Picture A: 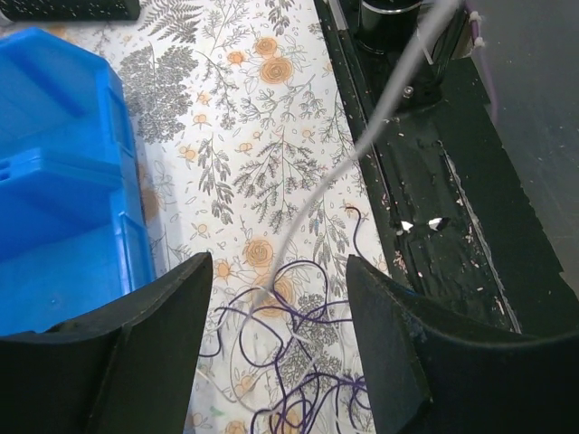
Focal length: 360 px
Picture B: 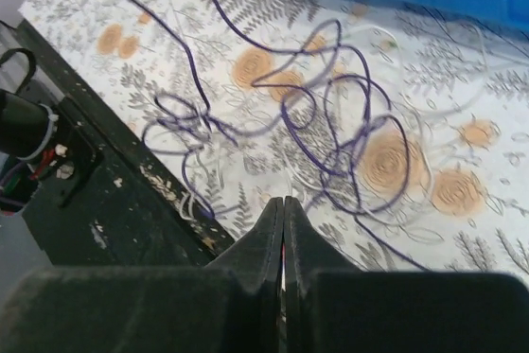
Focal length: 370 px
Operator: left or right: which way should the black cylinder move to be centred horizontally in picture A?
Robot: left
